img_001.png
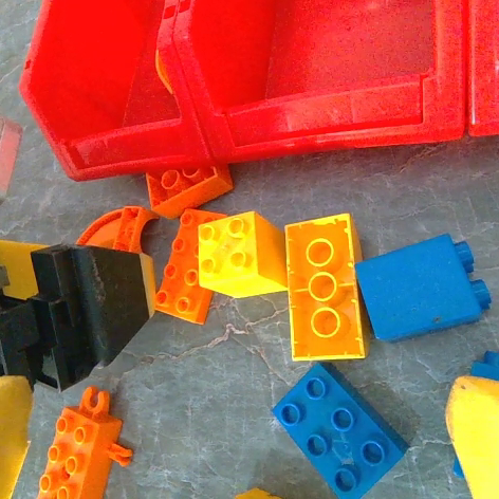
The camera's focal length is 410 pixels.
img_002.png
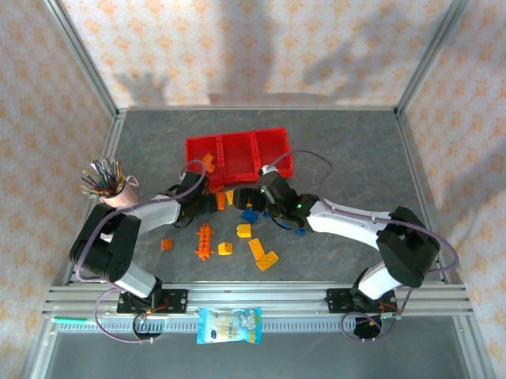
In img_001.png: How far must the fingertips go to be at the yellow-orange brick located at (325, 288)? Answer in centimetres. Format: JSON {"estimate_cm": 10.5}
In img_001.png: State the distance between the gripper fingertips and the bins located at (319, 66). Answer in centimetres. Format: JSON {"estimate_cm": 20.9}
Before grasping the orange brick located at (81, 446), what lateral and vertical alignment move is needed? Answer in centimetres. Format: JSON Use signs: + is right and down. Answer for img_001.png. {"right_cm": -8.9, "down_cm": 13.2}
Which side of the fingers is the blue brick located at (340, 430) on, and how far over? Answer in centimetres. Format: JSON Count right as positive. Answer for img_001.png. {"right_cm": 4.1}
